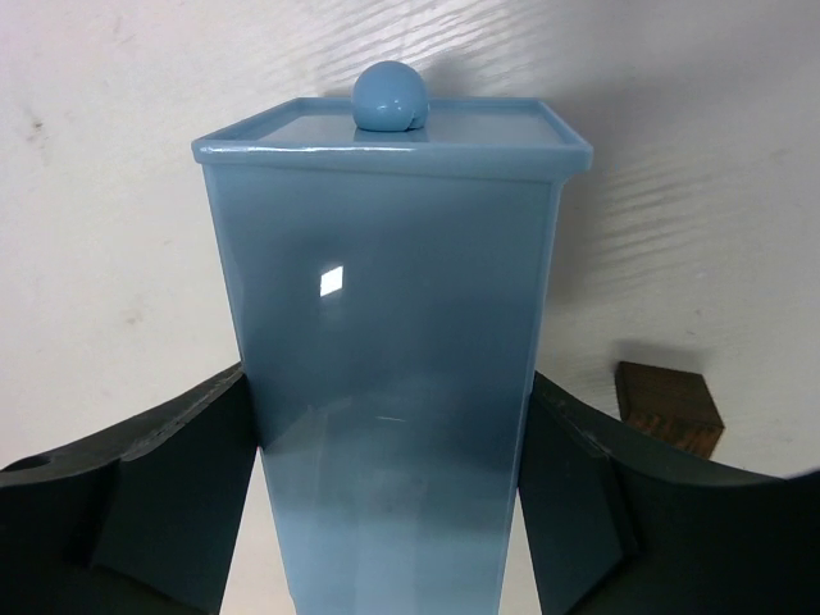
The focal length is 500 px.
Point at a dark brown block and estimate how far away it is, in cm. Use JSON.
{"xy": [668, 404], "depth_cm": 16.9}
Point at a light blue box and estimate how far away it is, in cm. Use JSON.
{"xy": [386, 255], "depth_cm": 10.5}
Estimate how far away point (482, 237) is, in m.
0.101
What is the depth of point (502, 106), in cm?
14.9
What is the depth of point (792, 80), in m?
0.134
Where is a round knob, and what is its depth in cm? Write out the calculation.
Location: (391, 103)
Edge pixels: (352, 96), (427, 96)
Apparent size = 427 - 352 = 75 px
Actual size ≈ 1.8 cm
Depth = focal length × actual size / apparent size = 500 × 1.8 / 75 = 12.0 cm
